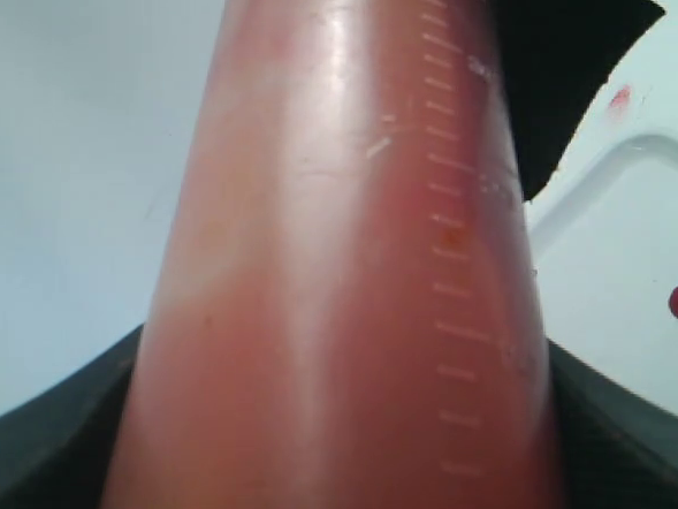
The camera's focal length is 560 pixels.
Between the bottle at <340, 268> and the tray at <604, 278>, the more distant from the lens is the tray.
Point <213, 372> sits eight centimetres from the camera.
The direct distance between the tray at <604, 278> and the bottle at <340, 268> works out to thirty-three centimetres.
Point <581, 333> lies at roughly thirty-six centimetres from the camera.
